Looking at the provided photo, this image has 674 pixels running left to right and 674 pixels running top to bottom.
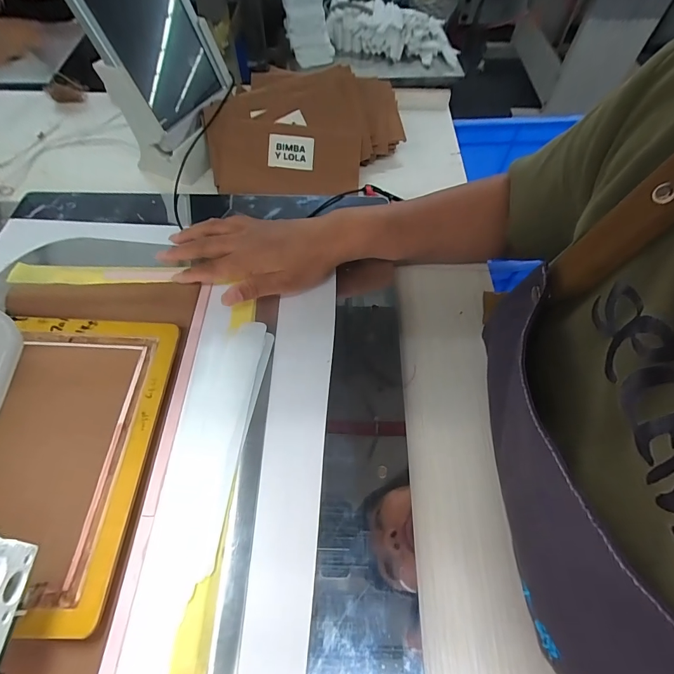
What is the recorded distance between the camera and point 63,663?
0.239 metres

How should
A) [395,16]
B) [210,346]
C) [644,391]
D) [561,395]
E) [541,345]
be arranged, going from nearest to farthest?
1. [644,391]
2. [561,395]
3. [541,345]
4. [210,346]
5. [395,16]

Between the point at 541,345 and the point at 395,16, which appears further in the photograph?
the point at 395,16

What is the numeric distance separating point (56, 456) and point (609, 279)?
1.386 feet

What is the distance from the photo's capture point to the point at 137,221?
0.444m

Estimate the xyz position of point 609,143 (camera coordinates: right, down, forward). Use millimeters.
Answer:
(183, -130, 253)

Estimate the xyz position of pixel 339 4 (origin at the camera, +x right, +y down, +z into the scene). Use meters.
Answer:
(0.009, -1.326, 1.498)

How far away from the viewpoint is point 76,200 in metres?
0.464

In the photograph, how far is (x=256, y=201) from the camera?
1.509 ft

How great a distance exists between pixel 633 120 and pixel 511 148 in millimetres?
540

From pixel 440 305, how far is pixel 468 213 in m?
0.114

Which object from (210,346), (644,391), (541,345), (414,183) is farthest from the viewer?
(414,183)

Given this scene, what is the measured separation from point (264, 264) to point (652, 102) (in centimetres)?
29.7

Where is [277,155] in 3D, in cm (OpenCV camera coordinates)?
(-7.9, -24.0, 49.8)

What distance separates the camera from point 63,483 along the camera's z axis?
0.305 meters

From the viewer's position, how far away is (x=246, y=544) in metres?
0.275

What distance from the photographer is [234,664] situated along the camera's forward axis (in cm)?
23.9

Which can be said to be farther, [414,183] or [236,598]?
[414,183]

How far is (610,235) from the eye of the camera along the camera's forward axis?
0.716 ft

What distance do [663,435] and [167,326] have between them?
0.358m

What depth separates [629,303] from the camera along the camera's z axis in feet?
0.675

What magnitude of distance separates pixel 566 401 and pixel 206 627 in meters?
0.267

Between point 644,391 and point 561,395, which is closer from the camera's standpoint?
point 644,391
